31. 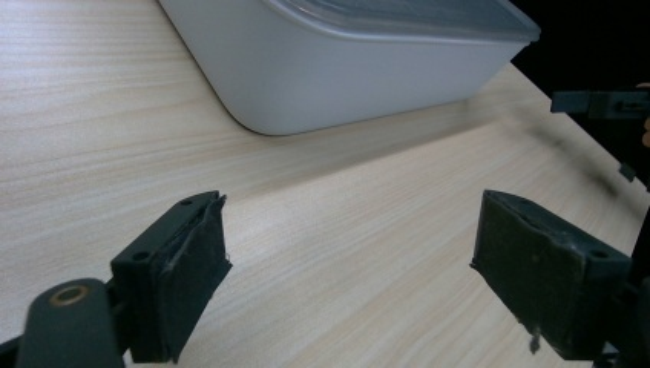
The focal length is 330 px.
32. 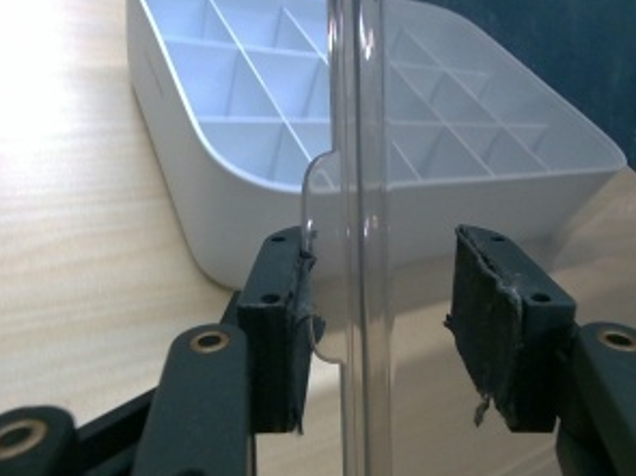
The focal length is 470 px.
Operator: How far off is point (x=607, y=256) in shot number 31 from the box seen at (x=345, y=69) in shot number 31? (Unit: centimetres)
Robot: about 14.3 centimeters
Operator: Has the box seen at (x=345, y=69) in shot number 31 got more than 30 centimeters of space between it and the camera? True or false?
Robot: false
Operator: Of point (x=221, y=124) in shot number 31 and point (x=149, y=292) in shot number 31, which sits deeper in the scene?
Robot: point (x=221, y=124) in shot number 31
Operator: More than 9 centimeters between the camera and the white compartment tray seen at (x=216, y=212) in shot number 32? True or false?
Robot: true
